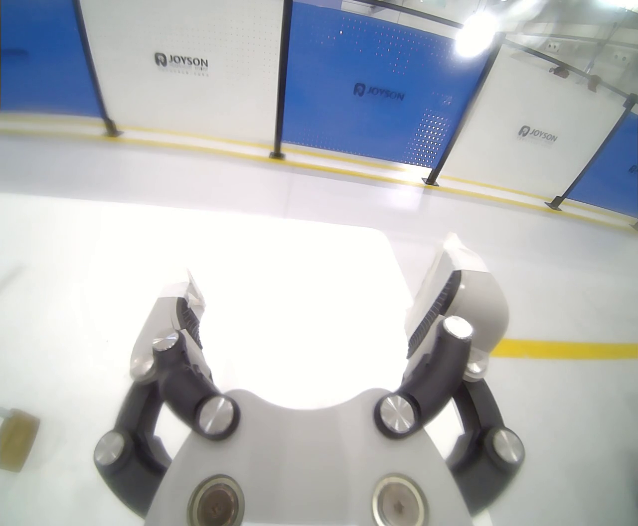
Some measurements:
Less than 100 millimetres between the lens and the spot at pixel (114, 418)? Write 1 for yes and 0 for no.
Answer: 0
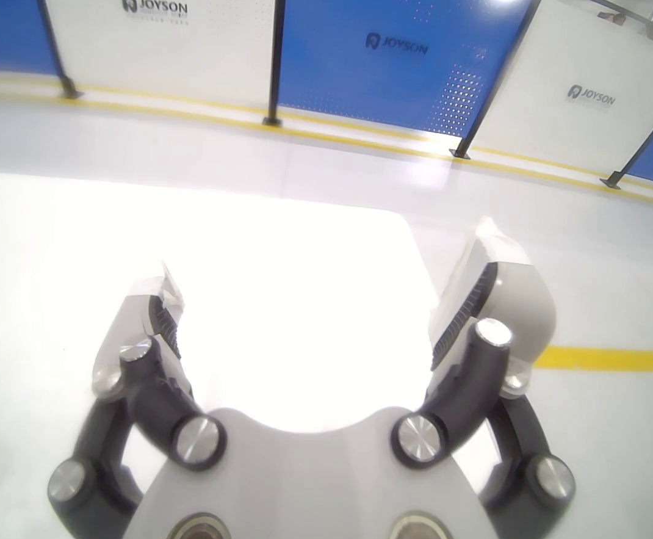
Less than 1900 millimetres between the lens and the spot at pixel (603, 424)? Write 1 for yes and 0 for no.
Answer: 1
